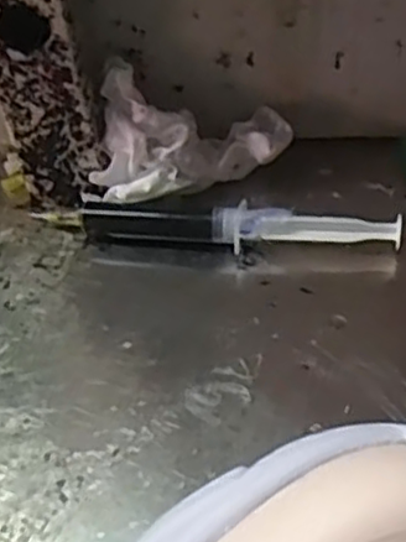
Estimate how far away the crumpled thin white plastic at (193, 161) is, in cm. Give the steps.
Endpoints: (104, 131), (292, 131)
True size ≈ 9.2 cm
Apparent size = 292 - 104 = 188 px
Focal length ≈ 810 px
Distance from the camera = focal length · true size / apparent size = 810 · 9.2 / 188 = 39.6 cm
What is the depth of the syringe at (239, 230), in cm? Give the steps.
Endpoints: (35, 218), (403, 225)
True size ≈ 17.5 cm
Apparent size = √((403 - 35)² + (225 - 218)²) = 368 px
Distance from the camera = focal length · true size / apparent size = 810 · 17.5 / 368 = 38.5 cm
